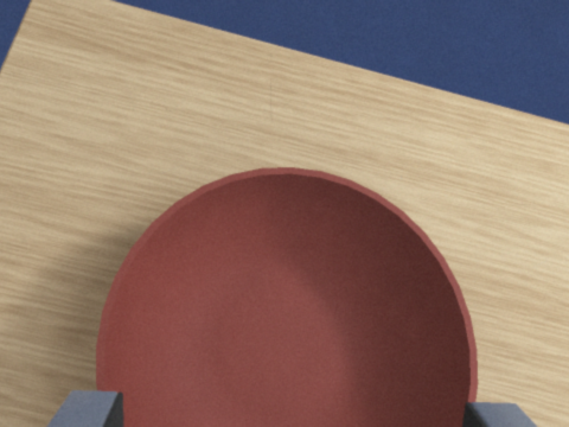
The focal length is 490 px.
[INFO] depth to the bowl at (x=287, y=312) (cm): 22.6
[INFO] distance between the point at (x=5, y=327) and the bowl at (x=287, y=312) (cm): 12.5
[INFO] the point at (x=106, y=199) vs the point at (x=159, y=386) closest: point at (x=159, y=386)
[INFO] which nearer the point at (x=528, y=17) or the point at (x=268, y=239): point at (x=268, y=239)
